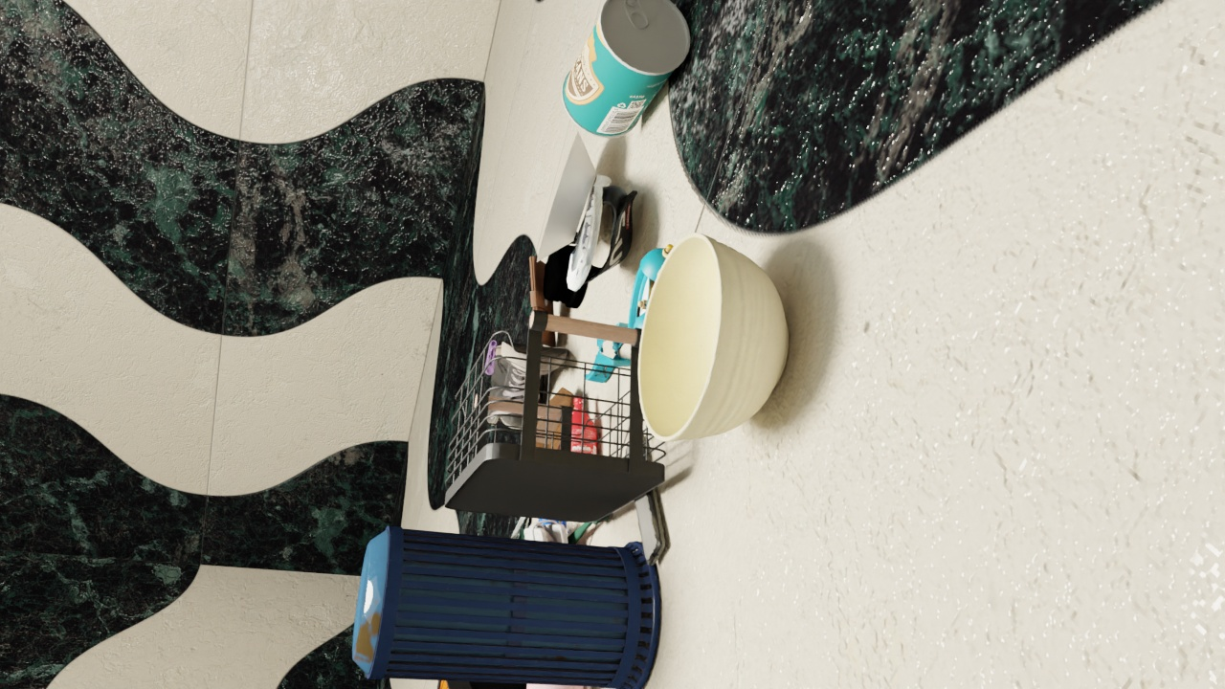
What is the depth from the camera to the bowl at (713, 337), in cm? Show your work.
Opposite edges: (701, 234), (701, 438)
True size across the line of sight ~ 14.8 cm
Size in the image = 438 - 234 = 204 px
Focal length ~ 880 px
Depth = focal length * true size / size in the image = 880 * 14.8 / 204 = 63.8 cm
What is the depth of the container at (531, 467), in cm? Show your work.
Opposite edges: (447, 508), (642, 417)
True size across the line of sight ~ 20.5 cm
Size in the image = sqrt((642 - 447)**2 + (508 - 417)**2) = 215 px
Depth = focal length * true size / size in the image = 880 * 20.5 / 215 = 83.9 cm
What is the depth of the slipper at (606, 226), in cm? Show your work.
Opposite edges: (604, 176), (576, 292)
True size across the line of sight ~ 13.9 cm
Size in the image = sqrt((604 - 576)**2 + (292 - 176)**2) = 119 px
Depth = focal length * true size / size in the image = 880 * 13.9 / 119 = 102.8 cm
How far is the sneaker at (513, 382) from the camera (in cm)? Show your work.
Opposite edges: (484, 362), (573, 362)
True size across the line of sight ~ 12.6 cm
Size in the image = 573 - 484 = 89 px
Depth = focal length * true size / size in the image = 880 * 12.6 / 89 = 124.6 cm
